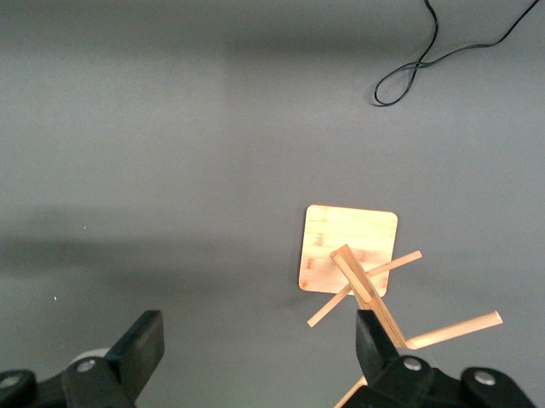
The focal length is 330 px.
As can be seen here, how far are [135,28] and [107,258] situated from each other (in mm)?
415

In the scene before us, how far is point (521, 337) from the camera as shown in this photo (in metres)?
0.622

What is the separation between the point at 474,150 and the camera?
1.854 feet

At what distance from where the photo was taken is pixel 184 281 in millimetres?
625

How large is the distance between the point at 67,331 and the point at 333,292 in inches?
20.92

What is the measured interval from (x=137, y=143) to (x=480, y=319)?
1.828 ft

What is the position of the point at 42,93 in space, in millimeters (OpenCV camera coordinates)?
(-408, -197, 572)

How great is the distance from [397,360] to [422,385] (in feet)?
0.042

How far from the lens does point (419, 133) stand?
22.18 inches

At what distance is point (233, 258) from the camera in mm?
614

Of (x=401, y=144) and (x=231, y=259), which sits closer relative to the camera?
(x=401, y=144)

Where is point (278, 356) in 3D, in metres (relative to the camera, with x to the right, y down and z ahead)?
(0.008, 0.298, 0.646)

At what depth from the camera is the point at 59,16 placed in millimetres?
549

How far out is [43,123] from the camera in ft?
1.907

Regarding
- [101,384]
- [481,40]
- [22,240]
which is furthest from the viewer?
[22,240]

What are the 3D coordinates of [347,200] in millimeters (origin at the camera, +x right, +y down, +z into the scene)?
(130, -9, 587)

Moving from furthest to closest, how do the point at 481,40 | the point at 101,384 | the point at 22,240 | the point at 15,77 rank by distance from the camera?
the point at 22,240 → the point at 15,77 → the point at 481,40 → the point at 101,384

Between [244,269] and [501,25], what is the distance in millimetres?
597

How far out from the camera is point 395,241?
1.961 ft

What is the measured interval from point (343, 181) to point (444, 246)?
221 millimetres

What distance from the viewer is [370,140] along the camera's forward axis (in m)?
0.568

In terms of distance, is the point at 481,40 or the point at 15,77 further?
the point at 15,77

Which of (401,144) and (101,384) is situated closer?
(101,384)
